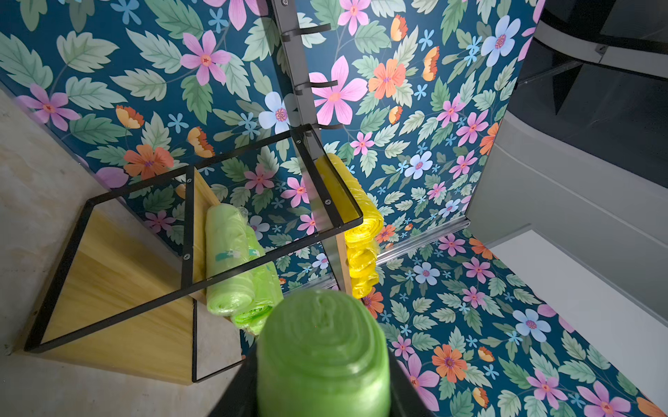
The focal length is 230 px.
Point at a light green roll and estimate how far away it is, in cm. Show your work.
Position in the image: (323, 362)
Endpoints: (257, 353), (387, 353)
Apparent size = 387 - 257 = 130 px
Real size: about 3.9 cm
Depth = focal length * real size / apparent size = 230 * 3.9 / 130 = 6.9 cm
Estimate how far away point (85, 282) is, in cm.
30.8
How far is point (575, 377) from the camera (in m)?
0.612
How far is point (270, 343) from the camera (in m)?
0.070
